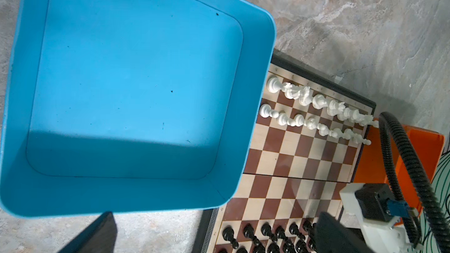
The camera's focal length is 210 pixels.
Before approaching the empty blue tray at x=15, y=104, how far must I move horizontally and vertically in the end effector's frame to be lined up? Left by 12.5 centimetres and up by 2.8 centimetres.
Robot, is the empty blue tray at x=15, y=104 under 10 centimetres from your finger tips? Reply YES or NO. NO.
